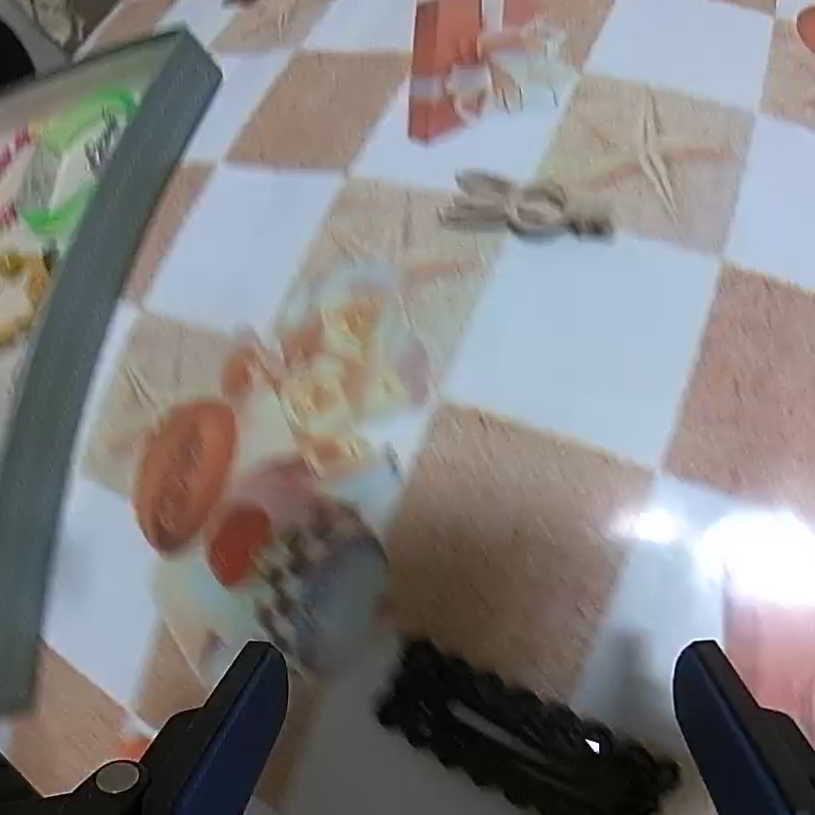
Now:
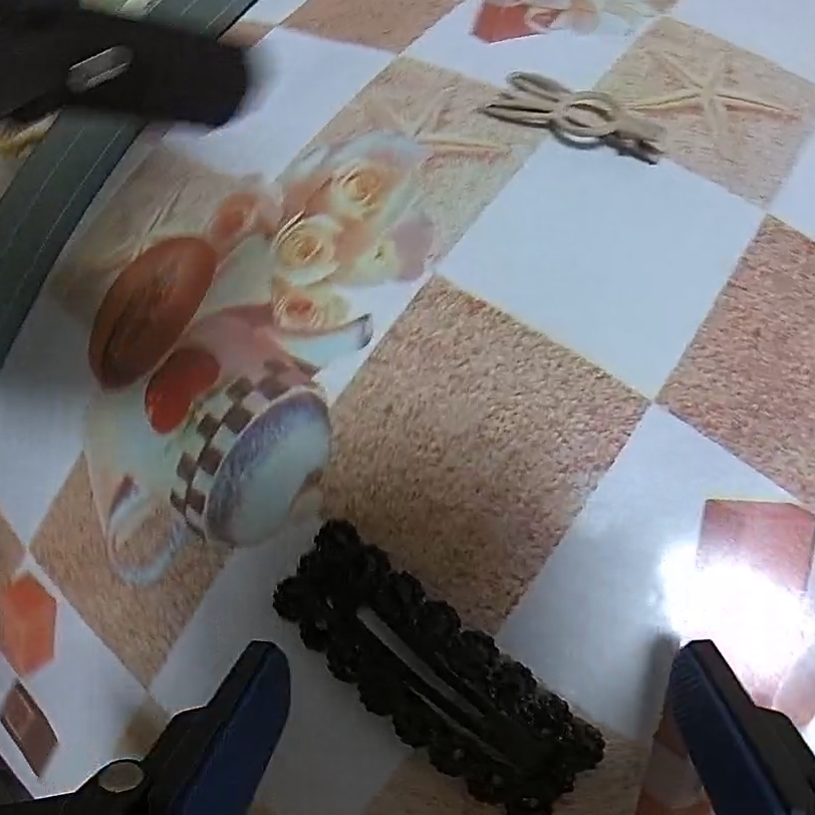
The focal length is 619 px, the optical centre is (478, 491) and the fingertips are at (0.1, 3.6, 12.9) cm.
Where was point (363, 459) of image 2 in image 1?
[422, 578]
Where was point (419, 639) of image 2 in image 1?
[508, 720]
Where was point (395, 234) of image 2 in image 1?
[395, 365]
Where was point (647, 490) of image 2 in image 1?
[671, 550]
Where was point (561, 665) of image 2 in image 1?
[632, 715]
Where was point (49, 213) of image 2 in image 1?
[59, 396]
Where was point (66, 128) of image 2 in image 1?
[51, 309]
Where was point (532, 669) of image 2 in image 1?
[608, 724]
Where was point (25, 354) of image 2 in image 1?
[76, 535]
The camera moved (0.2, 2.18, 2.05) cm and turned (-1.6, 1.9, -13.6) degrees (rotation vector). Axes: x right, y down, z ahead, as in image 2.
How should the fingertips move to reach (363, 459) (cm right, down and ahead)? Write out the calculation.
In image 1: (422, 578)
Lens distortion: small
Without the rotation = (422, 578) rotated by (1.6, -1.9, 13.6) degrees = (385, 543)
Disparity in y = 543 − 459 = 84 px
Pixels from centre = 543 − 491 = 52 px
Depth = (focal length × move down − pixels from centre × move ahead) / disparity = (619 × 2.18 − 52 × 2.05) / 84 = (1349.42 − 106.6) / 84 = 1242.82 / 84 = 14.8 cm
Right of the camera = (x − centre x) × depth / focal length = (363 − 478) × 14.8 / 619 = -2.7 cm
Down from the camera = (y − centre y) × depth / focal length = (459 − 491) × 14.8 / 619 = -0.8 cm
Offset = (right, down, depth) − fingertips = (-2.7, -0.8, 14.8) − (0.1, 3.6, 12.9) = (-2.8, -4.4, 1.9) cm
Between the fingers? no
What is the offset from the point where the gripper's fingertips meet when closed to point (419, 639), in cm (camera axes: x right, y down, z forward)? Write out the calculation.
In image 1: (508, 720)
Lens distortion: too large to triangulate
Depth ≈ 13.3 cm
Right of the camera = (x − centre x) × depth / focal length = (419 − 478) × 13.3 / 619 = -1.3 cm
Down from the camera = (y − centre y) × depth / focal length = (639 − 491) × 13.3 / 619 = 3.2 cm
Offset = (right, down, depth) − fingertips = (-1.3, 3.2, 13.3) − (0.1, 3.6, 12.9) = (-1.4, -0.4, 0.4) cm
Between the fingers? yes
